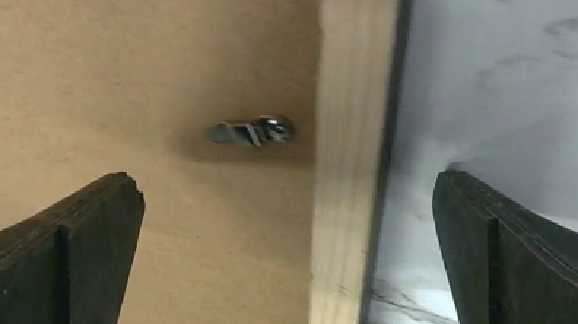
The camera is separated from the small metal clip at <269, 129> by 153 millimeters.
The side offset from the fingertips to the small metal clip at <269, 129> works out to 5 millimeters to the left.
